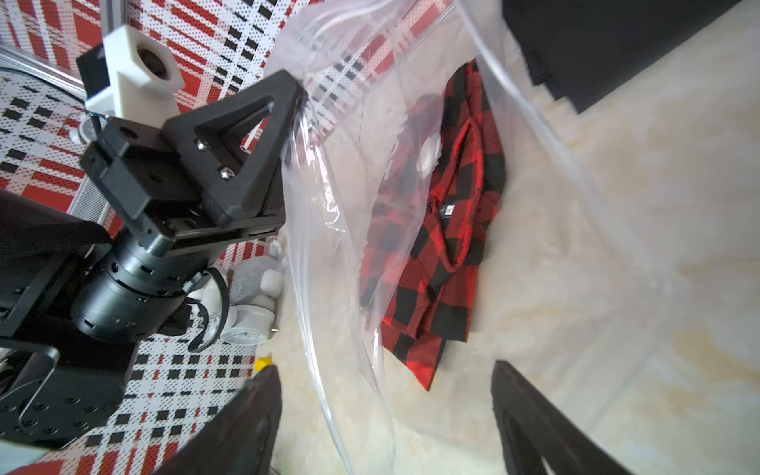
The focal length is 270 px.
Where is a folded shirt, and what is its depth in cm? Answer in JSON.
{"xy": [448, 230], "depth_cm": 29.3}
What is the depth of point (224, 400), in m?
0.70
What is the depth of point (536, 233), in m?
0.25
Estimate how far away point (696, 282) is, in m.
0.17
